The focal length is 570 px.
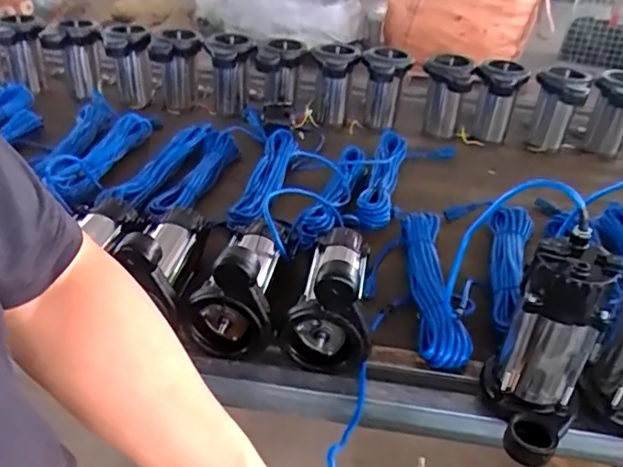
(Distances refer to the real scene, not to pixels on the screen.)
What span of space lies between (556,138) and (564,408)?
2.779 feet

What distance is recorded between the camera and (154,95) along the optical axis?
1.556m

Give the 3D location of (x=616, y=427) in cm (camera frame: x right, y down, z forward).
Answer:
(37.9, 24.1, 71.0)

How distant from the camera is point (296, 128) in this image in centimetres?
142.6

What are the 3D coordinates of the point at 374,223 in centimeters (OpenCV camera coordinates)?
(11.5, -1.9, 105.0)

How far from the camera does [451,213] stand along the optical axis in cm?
112.9

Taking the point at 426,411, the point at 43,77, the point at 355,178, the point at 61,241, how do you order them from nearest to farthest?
1. the point at 61,241
2. the point at 426,411
3. the point at 355,178
4. the point at 43,77

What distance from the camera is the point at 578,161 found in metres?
1.364

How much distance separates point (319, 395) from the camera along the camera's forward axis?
0.757 metres

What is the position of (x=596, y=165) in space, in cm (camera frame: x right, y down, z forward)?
(68.3, -16.3, 136.5)

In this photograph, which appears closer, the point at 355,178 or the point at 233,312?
the point at 233,312

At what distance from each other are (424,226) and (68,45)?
1.038 m

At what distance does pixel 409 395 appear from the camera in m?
0.759

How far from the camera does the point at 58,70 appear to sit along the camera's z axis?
166.0cm

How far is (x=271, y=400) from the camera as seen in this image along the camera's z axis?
2.571 ft

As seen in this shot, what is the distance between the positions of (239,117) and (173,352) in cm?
108.4

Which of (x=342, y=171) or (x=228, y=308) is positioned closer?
(x=228, y=308)

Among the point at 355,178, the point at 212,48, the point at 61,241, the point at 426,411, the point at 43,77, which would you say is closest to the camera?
the point at 61,241

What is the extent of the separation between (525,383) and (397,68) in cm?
92.2

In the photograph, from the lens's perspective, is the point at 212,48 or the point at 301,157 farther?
the point at 212,48

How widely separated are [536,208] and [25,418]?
114.7 centimetres

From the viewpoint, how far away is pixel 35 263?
0.369m
